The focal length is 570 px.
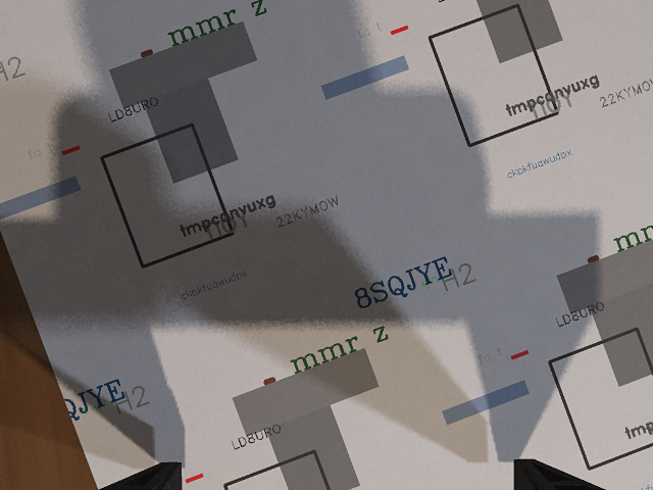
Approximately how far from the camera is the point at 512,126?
0.152 meters

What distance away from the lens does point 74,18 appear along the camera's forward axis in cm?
15.7

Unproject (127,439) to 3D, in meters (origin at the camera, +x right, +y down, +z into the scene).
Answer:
(-0.053, 0.052, 0.156)

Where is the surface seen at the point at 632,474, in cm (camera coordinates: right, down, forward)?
(8.3, 6.2, 15.1)

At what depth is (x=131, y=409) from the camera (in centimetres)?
15.6

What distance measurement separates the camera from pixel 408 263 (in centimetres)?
15.3

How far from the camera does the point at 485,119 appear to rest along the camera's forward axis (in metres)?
0.152

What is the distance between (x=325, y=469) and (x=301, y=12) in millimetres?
123

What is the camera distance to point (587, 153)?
15.1 cm

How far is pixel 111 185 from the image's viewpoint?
6.16 inches

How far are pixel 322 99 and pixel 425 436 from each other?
0.095 m

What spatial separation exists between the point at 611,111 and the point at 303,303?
0.323 ft

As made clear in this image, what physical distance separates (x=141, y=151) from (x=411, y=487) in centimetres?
11.6

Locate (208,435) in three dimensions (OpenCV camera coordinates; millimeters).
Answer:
(-31, 51, 155)

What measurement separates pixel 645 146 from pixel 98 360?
158 millimetres

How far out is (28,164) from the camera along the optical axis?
6.19 inches

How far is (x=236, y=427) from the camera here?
0.509ft
